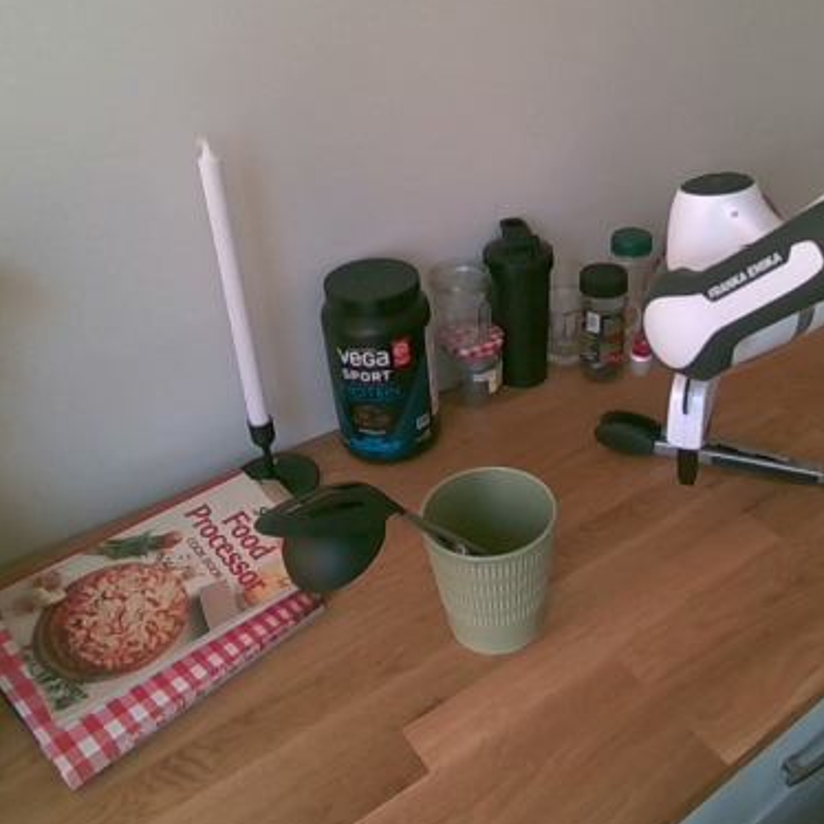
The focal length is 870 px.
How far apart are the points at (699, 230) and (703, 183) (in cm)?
4.4
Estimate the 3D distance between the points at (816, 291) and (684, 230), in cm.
22.2
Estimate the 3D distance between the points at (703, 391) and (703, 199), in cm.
18.6
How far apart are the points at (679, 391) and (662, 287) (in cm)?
15.0
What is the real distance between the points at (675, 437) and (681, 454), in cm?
7.7
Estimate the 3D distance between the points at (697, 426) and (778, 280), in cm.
26.1
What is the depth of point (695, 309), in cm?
70.3
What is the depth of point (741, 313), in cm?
66.7
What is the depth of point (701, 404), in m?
0.845
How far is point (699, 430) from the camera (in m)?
0.859
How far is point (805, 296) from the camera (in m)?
0.615
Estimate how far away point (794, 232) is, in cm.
60.6
